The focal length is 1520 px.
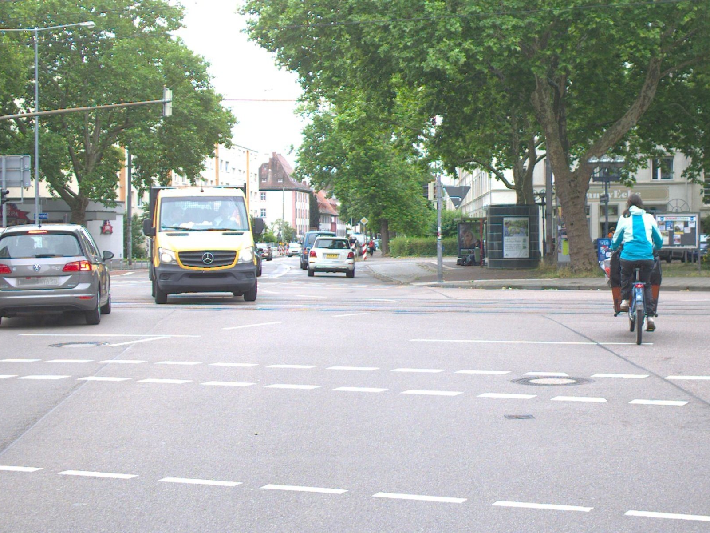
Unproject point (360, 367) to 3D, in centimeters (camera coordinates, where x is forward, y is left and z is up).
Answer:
(1627, -6, -108)

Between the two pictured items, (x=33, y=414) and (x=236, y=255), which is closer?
(x=33, y=414)

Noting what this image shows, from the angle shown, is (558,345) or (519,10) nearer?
(558,345)

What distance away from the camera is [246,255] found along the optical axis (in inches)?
1145

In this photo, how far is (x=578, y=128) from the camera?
2346 inches

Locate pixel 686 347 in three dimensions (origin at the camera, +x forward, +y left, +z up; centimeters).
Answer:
(1803, -393, -95)

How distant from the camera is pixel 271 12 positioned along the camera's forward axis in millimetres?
49567

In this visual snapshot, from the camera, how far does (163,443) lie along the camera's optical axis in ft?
35.7

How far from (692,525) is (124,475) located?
359 centimetres

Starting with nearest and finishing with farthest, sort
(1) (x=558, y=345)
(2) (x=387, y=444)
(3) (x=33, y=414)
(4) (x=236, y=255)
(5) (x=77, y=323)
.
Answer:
(2) (x=387, y=444)
(3) (x=33, y=414)
(1) (x=558, y=345)
(5) (x=77, y=323)
(4) (x=236, y=255)

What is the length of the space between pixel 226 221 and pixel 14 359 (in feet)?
46.2

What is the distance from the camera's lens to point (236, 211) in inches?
1208

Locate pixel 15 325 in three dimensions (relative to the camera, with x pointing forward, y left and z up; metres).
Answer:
(23.75, 5.29, -0.91)

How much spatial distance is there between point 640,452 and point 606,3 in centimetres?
3520

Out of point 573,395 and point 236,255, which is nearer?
point 573,395

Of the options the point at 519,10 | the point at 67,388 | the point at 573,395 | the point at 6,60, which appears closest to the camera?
the point at 573,395

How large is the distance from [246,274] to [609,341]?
11.3m

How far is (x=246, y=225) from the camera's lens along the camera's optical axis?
97.6 ft

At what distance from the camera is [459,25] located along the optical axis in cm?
4389

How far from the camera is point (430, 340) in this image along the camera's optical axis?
19.6m

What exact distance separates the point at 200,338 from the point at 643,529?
13.2m

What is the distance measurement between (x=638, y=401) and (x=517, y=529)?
5.38 metres

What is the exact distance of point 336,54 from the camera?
5171 cm
